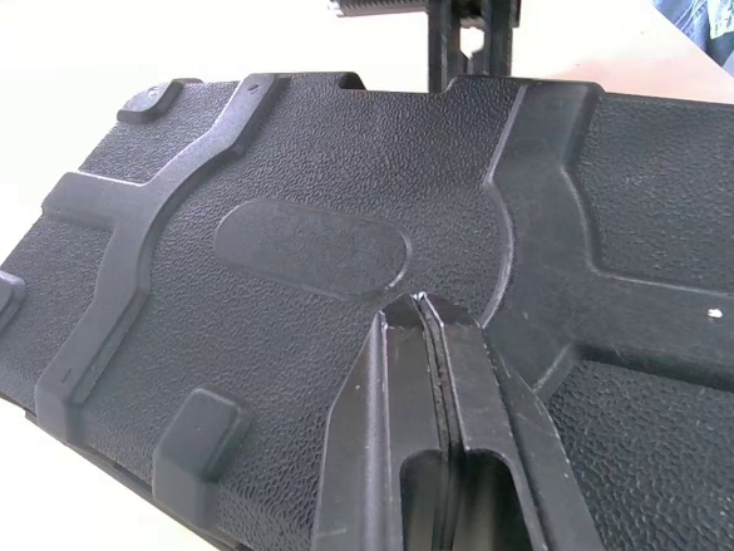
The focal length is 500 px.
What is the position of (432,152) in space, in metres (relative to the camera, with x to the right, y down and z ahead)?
(0.017, -0.032, 0.129)

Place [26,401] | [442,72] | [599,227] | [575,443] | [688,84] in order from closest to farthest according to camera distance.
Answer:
[575,443], [599,227], [26,401], [442,72], [688,84]

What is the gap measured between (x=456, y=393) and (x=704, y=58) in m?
0.213

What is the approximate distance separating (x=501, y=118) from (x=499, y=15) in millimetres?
47

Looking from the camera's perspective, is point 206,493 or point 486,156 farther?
point 486,156

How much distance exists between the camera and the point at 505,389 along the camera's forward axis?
6.8cm

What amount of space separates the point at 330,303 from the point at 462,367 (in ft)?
0.168

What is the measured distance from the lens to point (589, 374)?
0.092 m

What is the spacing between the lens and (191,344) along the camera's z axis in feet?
0.394

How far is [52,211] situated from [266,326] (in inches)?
3.91

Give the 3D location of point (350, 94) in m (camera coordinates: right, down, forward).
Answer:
(-0.005, -0.054, 0.149)

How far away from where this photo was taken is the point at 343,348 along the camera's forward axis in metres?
0.106

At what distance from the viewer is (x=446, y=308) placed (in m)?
0.087

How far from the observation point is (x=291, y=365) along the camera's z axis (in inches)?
4.28

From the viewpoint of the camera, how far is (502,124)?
0.415 ft

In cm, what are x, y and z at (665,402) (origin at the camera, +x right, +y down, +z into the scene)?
(5.4, 2.3, 8.7)

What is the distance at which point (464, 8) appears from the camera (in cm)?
15.9

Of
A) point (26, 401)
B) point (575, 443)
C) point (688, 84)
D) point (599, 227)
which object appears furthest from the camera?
point (688, 84)

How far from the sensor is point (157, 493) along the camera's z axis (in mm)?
107

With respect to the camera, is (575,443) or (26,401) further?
(26,401)

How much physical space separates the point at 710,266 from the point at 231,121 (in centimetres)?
13.3

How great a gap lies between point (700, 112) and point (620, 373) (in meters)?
0.070

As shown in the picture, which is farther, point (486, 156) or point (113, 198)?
point (113, 198)
